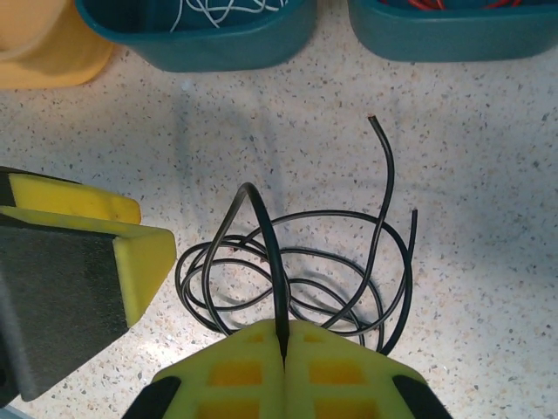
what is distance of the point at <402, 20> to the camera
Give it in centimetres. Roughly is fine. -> Roughly 18 cm from the viewpoint.
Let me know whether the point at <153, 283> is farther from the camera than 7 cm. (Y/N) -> Y.
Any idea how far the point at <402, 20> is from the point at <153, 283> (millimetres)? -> roughly 176 mm
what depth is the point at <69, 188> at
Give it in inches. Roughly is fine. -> Estimated at 7 in.
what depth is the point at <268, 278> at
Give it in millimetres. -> Somewhere near 236 mm.
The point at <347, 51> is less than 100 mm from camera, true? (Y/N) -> N.
